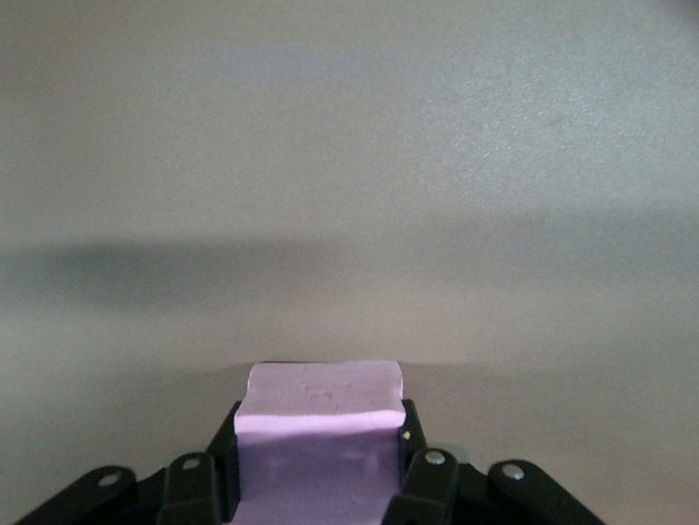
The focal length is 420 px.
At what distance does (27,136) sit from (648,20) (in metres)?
0.257

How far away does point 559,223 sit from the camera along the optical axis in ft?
0.584

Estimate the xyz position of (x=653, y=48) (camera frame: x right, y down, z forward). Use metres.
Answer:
(0.120, -0.085, 0.166)

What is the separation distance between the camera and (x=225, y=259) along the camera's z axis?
184mm

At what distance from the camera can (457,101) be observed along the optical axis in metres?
0.171

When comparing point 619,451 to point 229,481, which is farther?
point 619,451

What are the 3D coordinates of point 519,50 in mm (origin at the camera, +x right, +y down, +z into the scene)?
(67, -85, 168)

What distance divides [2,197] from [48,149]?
0.030 meters

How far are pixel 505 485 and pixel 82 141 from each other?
19.9 cm

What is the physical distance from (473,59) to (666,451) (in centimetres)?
19.5

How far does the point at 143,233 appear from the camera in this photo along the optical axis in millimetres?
183

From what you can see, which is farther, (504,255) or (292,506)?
(504,255)

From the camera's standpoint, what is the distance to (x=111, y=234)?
183mm

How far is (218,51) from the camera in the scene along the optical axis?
17.0cm

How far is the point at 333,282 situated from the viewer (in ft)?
0.605

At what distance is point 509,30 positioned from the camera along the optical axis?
6.55 inches

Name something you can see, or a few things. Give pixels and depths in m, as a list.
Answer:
- pale pink block [318,436]: 0.132 m

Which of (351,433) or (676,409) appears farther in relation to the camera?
(676,409)
